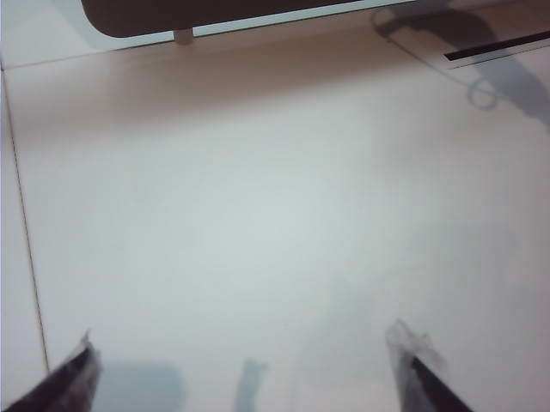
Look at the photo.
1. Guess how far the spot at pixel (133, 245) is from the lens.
13.1 in.
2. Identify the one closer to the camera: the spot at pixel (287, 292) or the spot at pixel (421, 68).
The spot at pixel (287, 292).
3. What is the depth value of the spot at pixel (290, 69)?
19.0 in.
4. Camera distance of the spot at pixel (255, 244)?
13.6 in.
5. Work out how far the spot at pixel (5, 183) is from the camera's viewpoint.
13.8 in.
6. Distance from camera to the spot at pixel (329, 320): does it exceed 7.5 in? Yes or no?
Yes.
